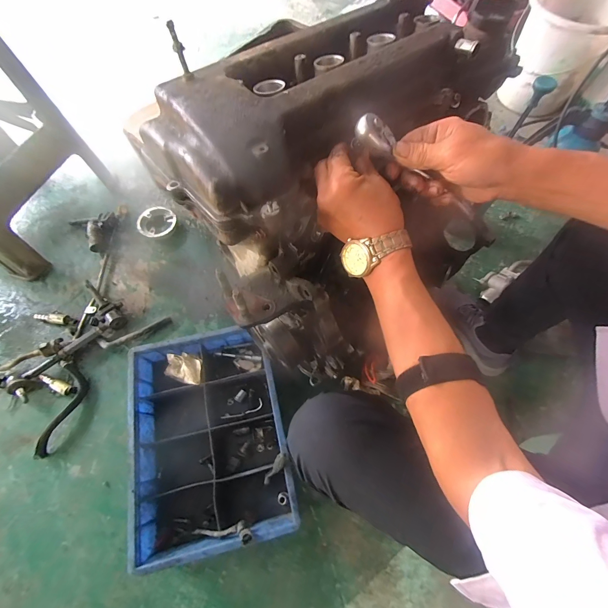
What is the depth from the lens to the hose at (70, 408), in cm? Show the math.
Edges: (74, 361), (43, 458)
True size across the line of sight ≈ 25.1 cm
Size in pixels = √((74 − 43)² + (458 − 361)²) = 102 px
Focal length ≈ 300 px
Distance from the camera = focal length × true size / size in pixels = 300 × 25.1 / 102 = 73.8 cm
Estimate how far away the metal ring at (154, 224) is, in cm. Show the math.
Edges: (136, 222), (177, 222)
True size across the line of sight ≈ 13.1 cm
Size in pixels = 177 − 136 = 41 px
Distance from the camera = focal length × true size / size in pixels = 300 × 13.1 / 41 = 95.9 cm
